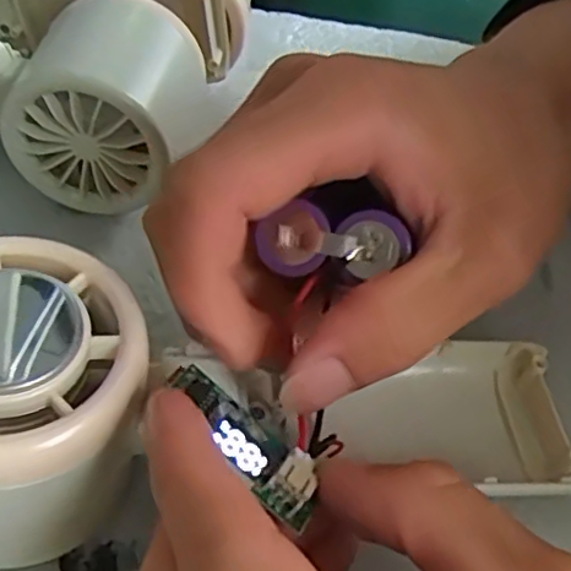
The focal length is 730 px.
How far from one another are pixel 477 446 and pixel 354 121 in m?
0.107

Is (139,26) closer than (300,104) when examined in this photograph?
No

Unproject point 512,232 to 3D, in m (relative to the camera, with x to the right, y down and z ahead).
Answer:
(0.050, -0.012, 0.161)

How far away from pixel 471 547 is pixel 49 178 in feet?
0.573

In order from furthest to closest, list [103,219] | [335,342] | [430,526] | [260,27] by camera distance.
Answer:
[260,27] → [103,219] → [335,342] → [430,526]

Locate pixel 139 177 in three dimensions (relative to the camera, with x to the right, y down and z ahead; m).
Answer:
(-0.046, -0.034, 0.231)

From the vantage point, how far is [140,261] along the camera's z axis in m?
0.236

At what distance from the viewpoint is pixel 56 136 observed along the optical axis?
0.225 metres

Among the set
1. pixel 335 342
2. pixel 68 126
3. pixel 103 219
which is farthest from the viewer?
pixel 103 219

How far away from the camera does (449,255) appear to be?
0.158 m

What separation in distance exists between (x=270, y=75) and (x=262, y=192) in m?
0.044

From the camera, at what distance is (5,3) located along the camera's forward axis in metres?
0.262

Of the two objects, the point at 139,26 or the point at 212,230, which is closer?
the point at 212,230

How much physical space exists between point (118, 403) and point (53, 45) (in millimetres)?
145

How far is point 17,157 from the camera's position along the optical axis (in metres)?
0.232

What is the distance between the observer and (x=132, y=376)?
0.146 m

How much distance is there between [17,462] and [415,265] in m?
0.088

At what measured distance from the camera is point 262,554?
4.29 inches

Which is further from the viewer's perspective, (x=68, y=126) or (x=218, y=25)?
(x=218, y=25)

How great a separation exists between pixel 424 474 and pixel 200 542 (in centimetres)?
4.6

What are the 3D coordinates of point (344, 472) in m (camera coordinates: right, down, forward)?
(0.012, 0.037, 0.148)

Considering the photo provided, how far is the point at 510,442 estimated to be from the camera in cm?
20.4

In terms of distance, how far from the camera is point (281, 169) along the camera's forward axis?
0.142 meters
